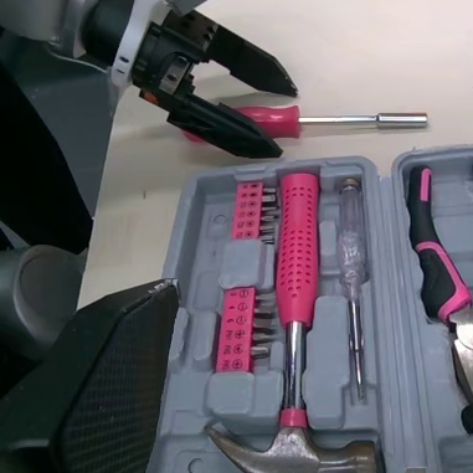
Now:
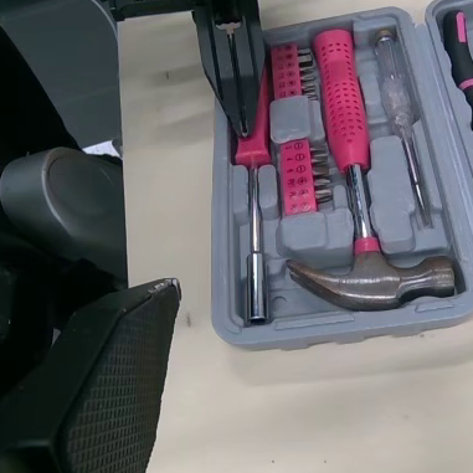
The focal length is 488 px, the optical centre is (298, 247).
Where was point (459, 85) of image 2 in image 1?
[415, 246]
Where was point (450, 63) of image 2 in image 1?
[408, 222]
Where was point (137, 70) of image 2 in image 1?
[115, 186]
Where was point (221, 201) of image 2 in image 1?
hidden
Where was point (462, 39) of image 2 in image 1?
[424, 197]
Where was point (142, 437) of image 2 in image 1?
on the gripper
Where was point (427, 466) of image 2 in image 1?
out of view
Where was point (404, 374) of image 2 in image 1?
out of view
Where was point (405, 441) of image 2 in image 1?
out of view
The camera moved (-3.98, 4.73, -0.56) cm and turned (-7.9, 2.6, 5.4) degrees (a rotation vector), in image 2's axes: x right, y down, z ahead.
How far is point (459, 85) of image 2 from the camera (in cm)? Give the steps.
In image 1: (415, 246)
Lens distortion: small
Corrected for the turn = (415, 246) rotated by (7.9, -2.6, -5.4) degrees = (389, 169)
Parallax in y = 169 - 85 = 84 px
Pixels from centre = 169 - 247 = -78 px
Depth = (focal length * move down - pixels from centre * move ahead) / parallax = (488 * 4.73 - (-78) * (-0.56)) / 84 = (2308.24 - 43.68) / 84 = 2264.56 / 84 = 27.0 cm
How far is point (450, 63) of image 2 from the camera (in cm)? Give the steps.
In image 1: (408, 222)
Lens distortion: small
Corrected for the turn = (408, 222) rotated by (7.9, -2.6, -5.4) degrees = (381, 145)
Parallax in y = 145 - 63 = 82 px
Pixels from centre = 145 - 247 = -102 px
Depth = (focal length * move down - pixels from centre * move ahead) / parallax = (488 * 4.73 - (-102) * (-0.56)) / 82 = (2308.24 - 57.12) / 82 = 2251.12 / 82 = 27.5 cm
